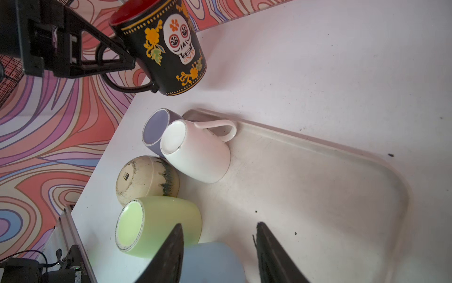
Prompt: Judging by the image, which way, down or up, should the green mug seen at (149, 216) go to reach the cream mug seen at (196, 151)?
Response: up

Prompt: Toward which side edge of the image should the green mug seen at (149, 216) be moved to line up with the gripper?
Response: right

Prompt: State whether the purple mug seen at (163, 116) appears to the left or right of the gripper in the photo.
Response: left

